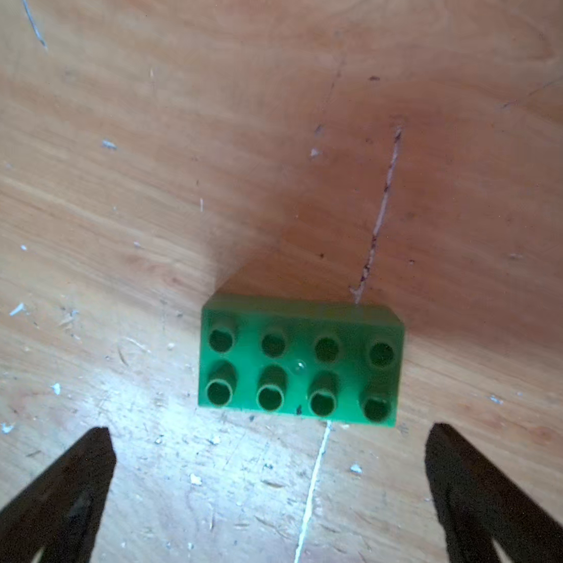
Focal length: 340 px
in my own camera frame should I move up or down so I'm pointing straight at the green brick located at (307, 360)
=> up
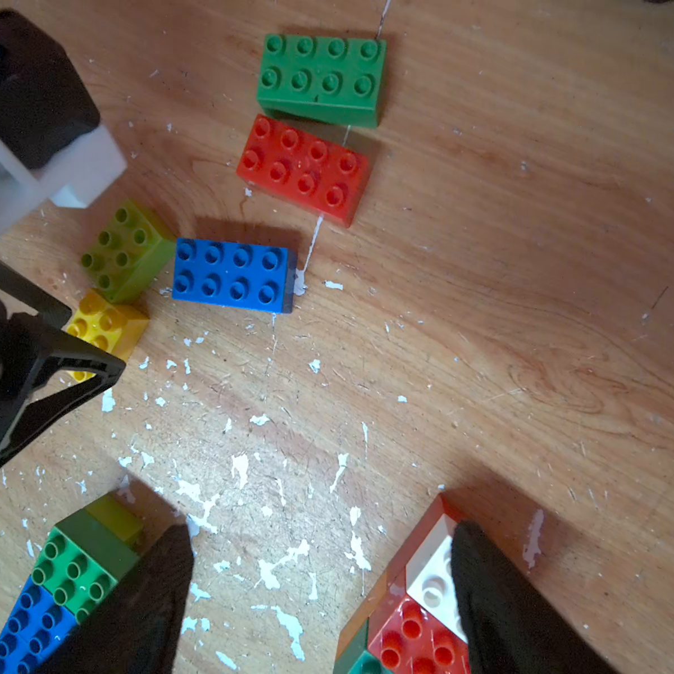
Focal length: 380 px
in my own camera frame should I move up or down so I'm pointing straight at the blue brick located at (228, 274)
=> up
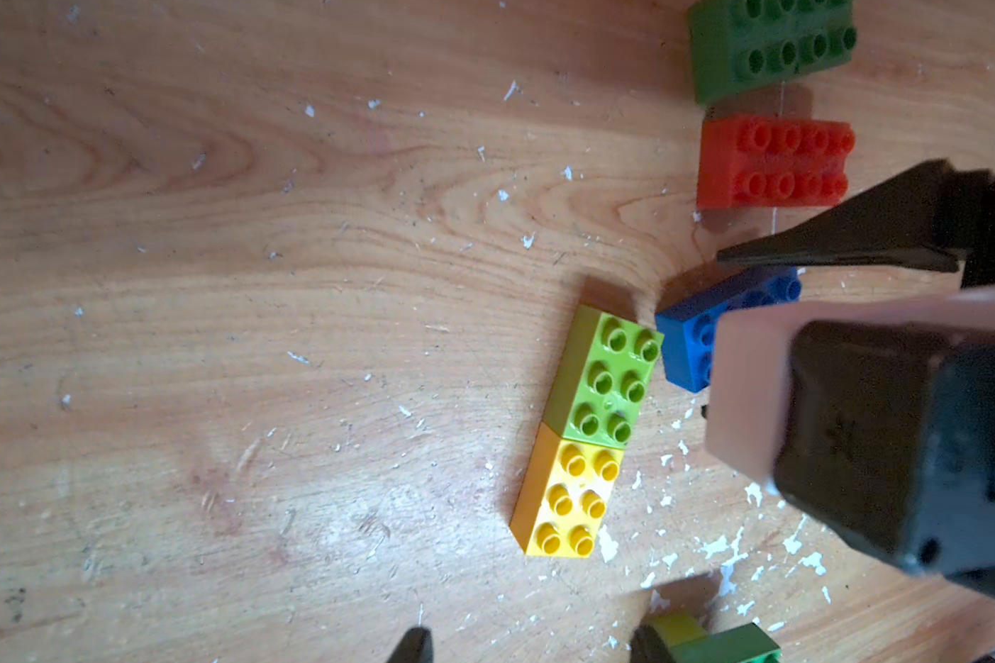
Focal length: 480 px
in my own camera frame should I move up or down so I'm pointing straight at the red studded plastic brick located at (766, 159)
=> up
